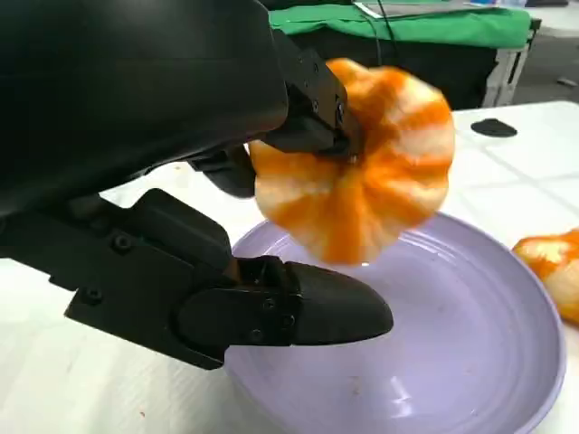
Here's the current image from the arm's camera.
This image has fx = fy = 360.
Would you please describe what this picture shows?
A black robotic gripper holds an orange and whitish striped object above a light purple plate on a white surface.
What distance separates pixel (44, 286) from the camera in cm? Round it. Tell me briefly.
Roughly 28 cm from the viewpoint.
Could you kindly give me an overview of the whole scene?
A black gripper reaches in from the left with an orange and whitish ridged object, above a light purple plate on a white table. Another orange-toned object is partly visible at the right edge, and a small dark item lies farther back on the table. In the background there is green material over something black.
Estimate the camera's range to pixel (177, 173). (in cm) Round it. Answer in a sentence.
Pixel (177, 173) sits about 44 cm away.
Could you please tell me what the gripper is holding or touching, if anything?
The gripper appears to be holding a rounded, ridged object with orange and whitish stripes.
Say the depth of the plate at (488, 353). (in cm) Round it. Answer in a sentence.
I'd say 20 cm.
Let me check the distance from pixel (457, 114) to pixel (480, 130). (in cm) Round it. Tell me briefly.
About 6 cm.
